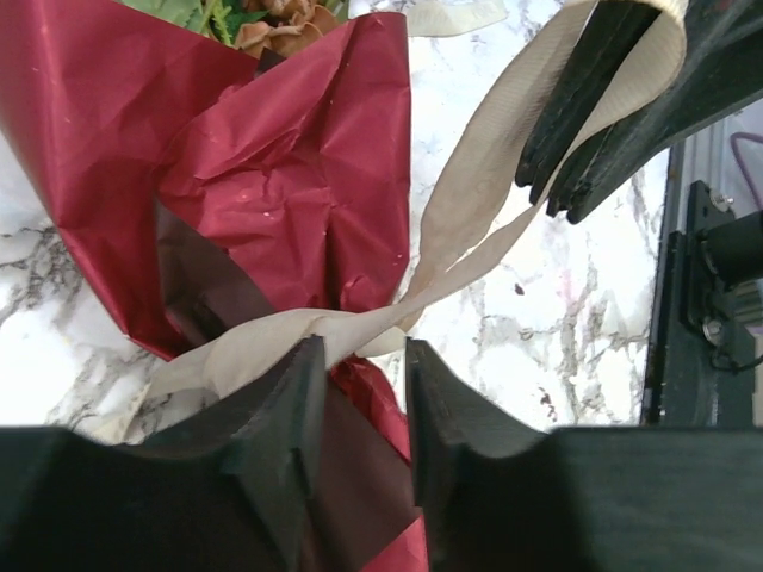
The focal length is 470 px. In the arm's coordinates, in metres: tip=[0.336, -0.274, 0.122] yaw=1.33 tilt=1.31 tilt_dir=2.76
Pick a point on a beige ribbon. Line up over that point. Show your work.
Beige ribbon: at (470, 193)
Spot straight below the gripper: (355, 356)
Offset right in the picture: about -0.001 m
Offset up in the picture: about 0.021 m
Picture right, in the arm's axes = (cos(yaw), sin(yaw)) = (cos(1.33), sin(1.33)) = (0.238, 0.971)
Picture up, in the arm's axes = (-sin(yaw), cos(yaw)) = (-0.971, 0.238)
Move = offset right * picture right + offset up * picture up = -0.001 * (0.238, 0.971) + 0.021 * (-0.971, 0.238) = (-0.021, 0.004) m
Target = tip + move = (0.336, -0.274) + (-0.021, 0.004) = (0.315, -0.270) m
Length of the move = sqrt((-0.021)^2 + 0.004^2) = 0.021 m
Lined up already (within 0.02 m)? 0.021 >= 0.02, so no
